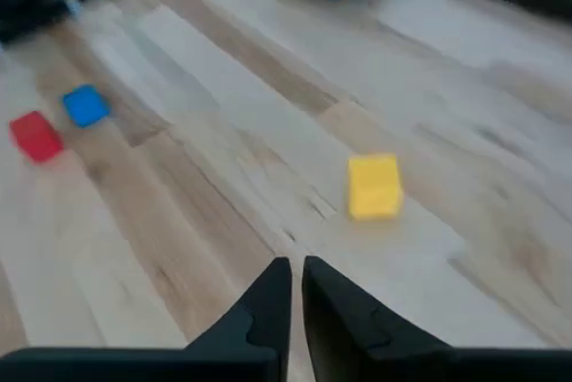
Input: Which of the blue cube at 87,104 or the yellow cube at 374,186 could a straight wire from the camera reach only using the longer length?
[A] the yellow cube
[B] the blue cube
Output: B
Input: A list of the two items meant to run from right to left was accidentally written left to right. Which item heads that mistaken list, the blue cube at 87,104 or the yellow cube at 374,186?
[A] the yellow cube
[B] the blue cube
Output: B
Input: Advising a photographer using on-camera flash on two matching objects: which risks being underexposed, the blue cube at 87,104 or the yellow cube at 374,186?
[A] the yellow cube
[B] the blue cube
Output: B
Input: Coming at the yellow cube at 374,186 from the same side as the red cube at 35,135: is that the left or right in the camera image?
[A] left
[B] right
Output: A
